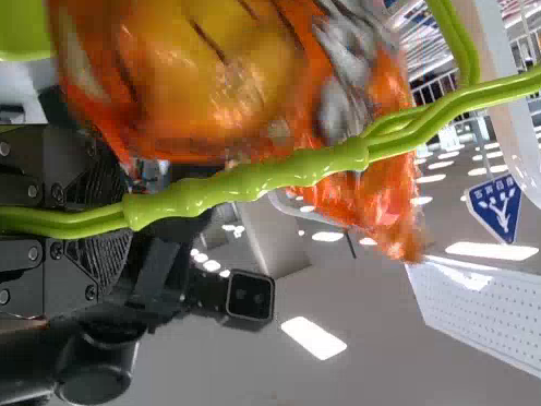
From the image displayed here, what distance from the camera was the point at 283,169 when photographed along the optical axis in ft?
0.46

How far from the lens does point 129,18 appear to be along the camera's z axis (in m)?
0.15

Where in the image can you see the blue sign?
[495,205]

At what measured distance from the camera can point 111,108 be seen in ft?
0.53

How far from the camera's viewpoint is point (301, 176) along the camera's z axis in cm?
14.0

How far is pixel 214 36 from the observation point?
0.515 ft

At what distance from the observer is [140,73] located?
15.6 cm

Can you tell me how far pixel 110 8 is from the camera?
0.509ft

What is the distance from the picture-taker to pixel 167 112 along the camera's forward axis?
0.519 ft
